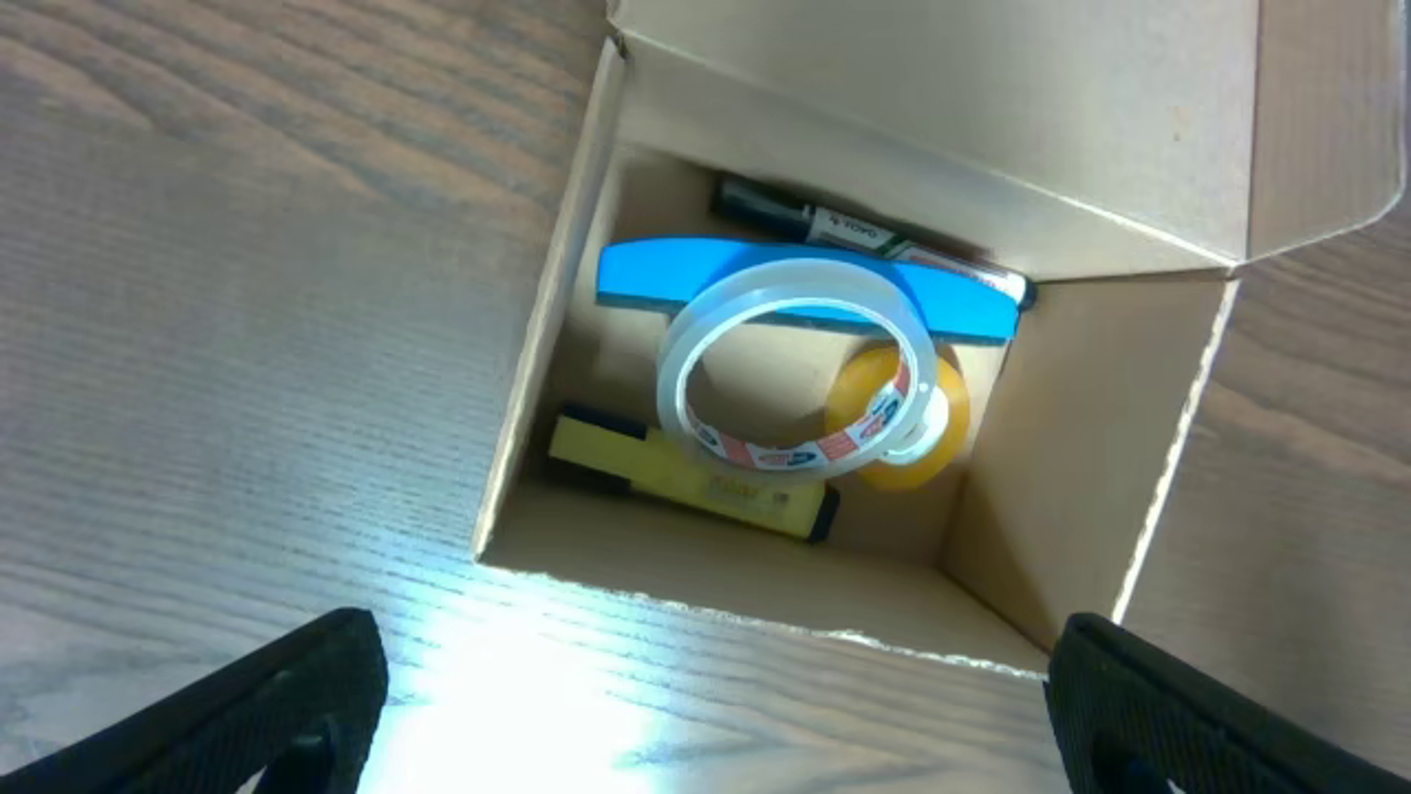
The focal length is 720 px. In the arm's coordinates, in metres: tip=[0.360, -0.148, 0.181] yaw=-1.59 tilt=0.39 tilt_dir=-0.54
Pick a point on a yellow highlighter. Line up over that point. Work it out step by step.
Yellow highlighter: pixel (614, 453)
Going straight down, the gripper lands at: (614, 435)
Error right in the picture ≈ -0.001 m
Error up in the picture ≈ -0.007 m
Picture right, in the arm's axes = (cos(yaw), sin(yaw)) = (cos(-1.59), sin(-1.59)) = (-0.019, -1.000)
Picture up, in the arm's axes = (-sin(yaw), cos(yaw)) = (1.000, -0.019)
Move = error right × picture right + error up × picture up = -0.001 × (-0.019, -1.000) + (-0.007) × (1.000, -0.019) = (-0.007, 0.001) m
Goal = tip + move = (0.360, -0.148) + (-0.007, 0.001) = (0.353, -0.147) m
Distance to move = √((-0.007)² + 0.001²) = 0.007 m
Lined up already (within 0.02 m)? 0.007 < 0.02, so yes
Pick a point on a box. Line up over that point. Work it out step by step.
Box: pixel (1138, 142)
Going straight down, the gripper lands at: (614, 435)
Error right in the picture ≈ 0.139 m
Error up in the picture ≈ 0.093 m
Picture right, in the arm's axes = (cos(yaw), sin(yaw)) = (cos(-1.59), sin(-1.59)) = (-0.019, -1.000)
Picture up, in the arm's axes = (-sin(yaw), cos(yaw)) = (1.000, -0.019)
Move = error right × picture right + error up × picture up = 0.139 × (-0.019, -1.000) + 0.093 × (1.000, -0.019) = (0.090, -0.141) m
Goal = tip + move = (0.360, -0.148) + (0.090, -0.141) = (0.450, -0.289) m
Distance to move = √(0.090² + (-0.141)²) = 0.167 m
Lined up already (within 0.02 m)? 0.167 ≥ 0.02, so no
